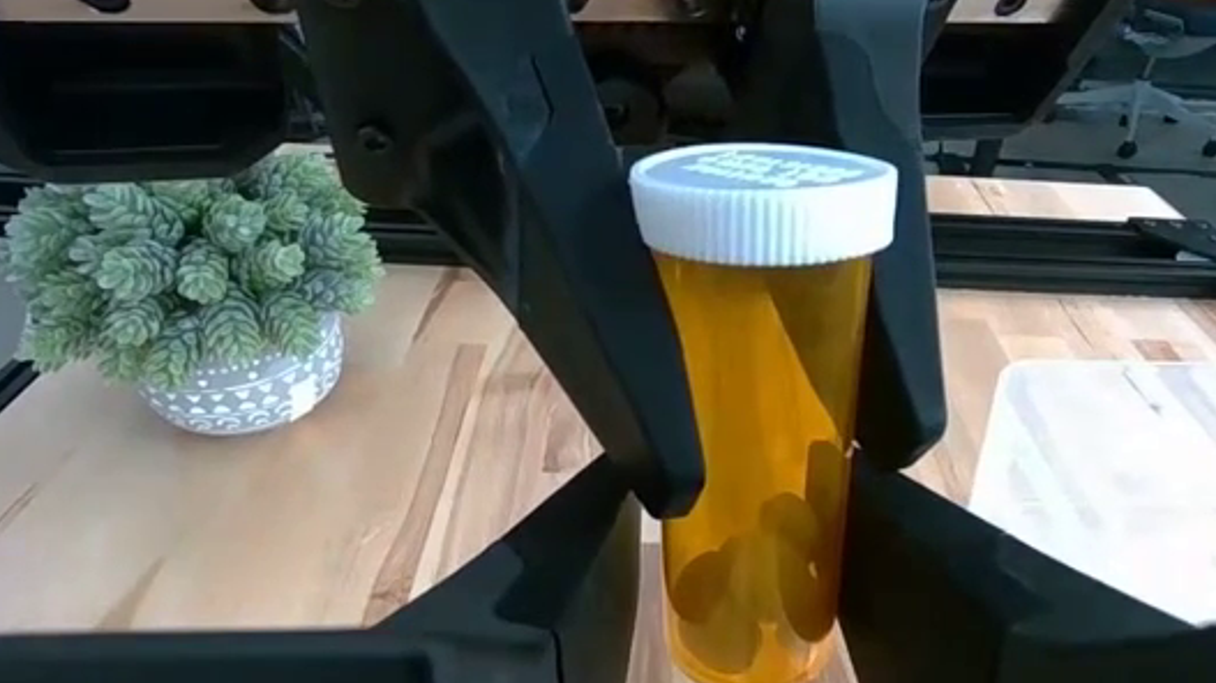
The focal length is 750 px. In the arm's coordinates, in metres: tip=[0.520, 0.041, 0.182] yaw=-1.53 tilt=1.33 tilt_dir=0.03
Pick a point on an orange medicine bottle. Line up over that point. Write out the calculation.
Orange medicine bottle: at (762, 215)
Spot straight below the gripper: (745, 470)
Offset right in the image ≈ -0.005 m (as if seen from straight overhead; perspective puts the point's pixel right of the landing spot)
Offset up in the image ≈ -0.018 m (as if seen from straight overhead; perspective puts the point's pixel above the landing spot)
Image right, in the arm's axes = (cos(yaw), sin(yaw)) = (cos(-1.53), sin(-1.53)) = (0.041, -0.999)
Image up, in the arm's axes = (-sin(yaw), cos(yaw)) = (0.999, 0.041)
Move = offset right × image right + offset up × image up = -0.005 × (0.041, -0.999) + (-0.018) × (0.999, 0.041) = (-0.018, 0.004) m
Goal = tip + move = (0.520, 0.041) + (-0.018, 0.004) = (0.502, 0.045) m
Distance to move = √((-0.018)² + 0.004²) = 0.018 m
Lined up before moving (within 0.02 m)? 0.018 < 0.02, so yes
